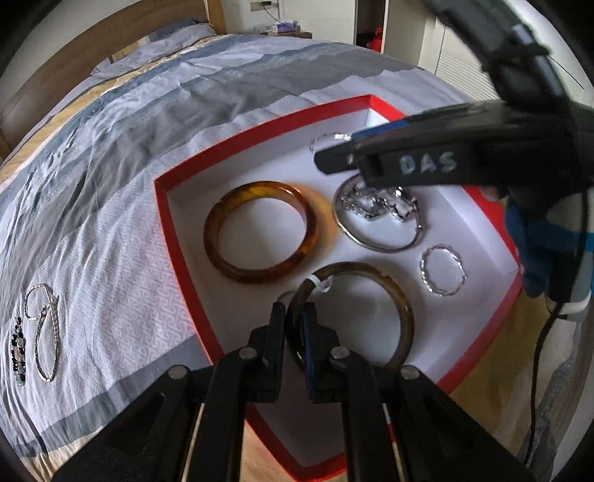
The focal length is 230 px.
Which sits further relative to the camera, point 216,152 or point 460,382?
point 216,152

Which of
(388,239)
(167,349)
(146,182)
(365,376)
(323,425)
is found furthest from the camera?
(146,182)

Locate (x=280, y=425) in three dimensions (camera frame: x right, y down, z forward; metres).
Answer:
(-0.007, 0.096, 0.098)

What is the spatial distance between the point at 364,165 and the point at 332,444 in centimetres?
13.8

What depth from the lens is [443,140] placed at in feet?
0.17

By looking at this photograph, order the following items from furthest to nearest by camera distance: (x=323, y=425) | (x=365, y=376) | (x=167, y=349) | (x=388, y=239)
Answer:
(x=388, y=239) > (x=167, y=349) > (x=323, y=425) > (x=365, y=376)

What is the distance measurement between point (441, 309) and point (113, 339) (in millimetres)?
231

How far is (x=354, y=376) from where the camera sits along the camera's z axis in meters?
0.06

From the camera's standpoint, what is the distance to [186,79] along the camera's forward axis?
34.9 cm

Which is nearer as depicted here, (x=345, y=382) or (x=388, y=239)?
(x=345, y=382)

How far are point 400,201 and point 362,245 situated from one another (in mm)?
51

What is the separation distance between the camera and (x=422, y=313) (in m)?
0.12

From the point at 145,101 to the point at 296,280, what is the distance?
49.1 centimetres

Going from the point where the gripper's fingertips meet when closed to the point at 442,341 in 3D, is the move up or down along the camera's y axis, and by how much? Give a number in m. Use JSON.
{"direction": "down", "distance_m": 0.023}

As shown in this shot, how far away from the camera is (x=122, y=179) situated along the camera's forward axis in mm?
196

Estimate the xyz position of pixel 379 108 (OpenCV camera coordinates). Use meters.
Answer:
(0.080, -0.132, 0.173)

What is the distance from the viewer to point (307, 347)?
8.2cm

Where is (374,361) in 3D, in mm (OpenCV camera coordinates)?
(46, 63, 113)

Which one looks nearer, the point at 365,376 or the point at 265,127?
the point at 365,376

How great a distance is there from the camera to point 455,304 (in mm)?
125

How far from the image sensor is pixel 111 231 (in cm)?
16.4

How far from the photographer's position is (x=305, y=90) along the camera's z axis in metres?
0.25

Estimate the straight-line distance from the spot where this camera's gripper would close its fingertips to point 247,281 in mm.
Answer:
32

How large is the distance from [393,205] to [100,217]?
0.28 meters

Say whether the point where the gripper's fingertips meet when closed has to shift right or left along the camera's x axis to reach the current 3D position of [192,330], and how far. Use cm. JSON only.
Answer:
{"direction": "left", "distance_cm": 6.2}

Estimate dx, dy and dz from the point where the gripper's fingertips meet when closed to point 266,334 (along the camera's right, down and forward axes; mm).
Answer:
(-11, 0, -42)
